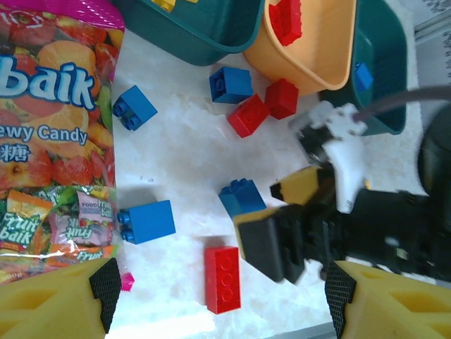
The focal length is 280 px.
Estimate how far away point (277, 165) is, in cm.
38.3
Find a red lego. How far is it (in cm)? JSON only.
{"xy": [223, 296], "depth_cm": 28.5}
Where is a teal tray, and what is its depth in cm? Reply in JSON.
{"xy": [204, 38], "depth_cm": 25.9}
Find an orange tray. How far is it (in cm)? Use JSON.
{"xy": [315, 63], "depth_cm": 44.6}
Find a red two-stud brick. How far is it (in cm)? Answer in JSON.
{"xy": [282, 93], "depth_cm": 36.2}
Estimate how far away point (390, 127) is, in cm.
47.9
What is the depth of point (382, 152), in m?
0.549
